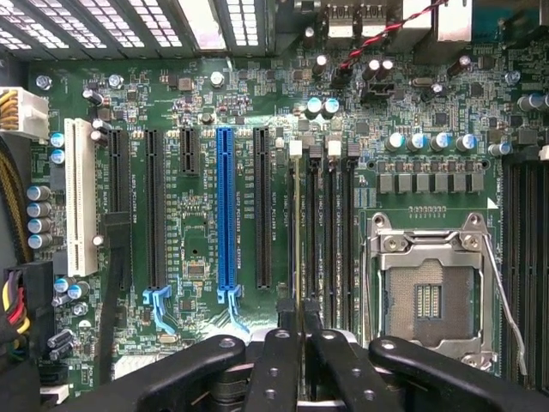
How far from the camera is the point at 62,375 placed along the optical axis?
196 millimetres

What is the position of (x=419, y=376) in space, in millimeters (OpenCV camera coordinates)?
(39, 45, 90)

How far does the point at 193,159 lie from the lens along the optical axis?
0.610 feet

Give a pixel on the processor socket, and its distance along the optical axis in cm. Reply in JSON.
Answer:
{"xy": [426, 297], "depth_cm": 19.4}

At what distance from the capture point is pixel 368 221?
195 mm

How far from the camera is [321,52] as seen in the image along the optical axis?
0.633ft

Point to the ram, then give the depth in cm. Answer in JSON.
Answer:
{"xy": [297, 232], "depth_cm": 18.7}

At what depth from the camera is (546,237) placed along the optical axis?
19.2cm

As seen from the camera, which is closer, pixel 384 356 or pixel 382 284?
pixel 384 356

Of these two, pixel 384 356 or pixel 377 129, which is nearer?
pixel 384 356

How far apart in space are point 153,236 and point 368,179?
127mm

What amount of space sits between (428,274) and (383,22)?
0.141 metres

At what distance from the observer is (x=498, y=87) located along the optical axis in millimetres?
194

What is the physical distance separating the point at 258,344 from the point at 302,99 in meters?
0.138

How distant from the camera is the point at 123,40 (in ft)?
0.568

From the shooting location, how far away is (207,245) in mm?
196

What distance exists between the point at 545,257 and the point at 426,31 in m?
0.143

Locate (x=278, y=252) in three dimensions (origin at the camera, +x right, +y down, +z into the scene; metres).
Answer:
(0.003, 0.025, 0.196)

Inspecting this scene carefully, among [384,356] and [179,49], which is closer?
[384,356]
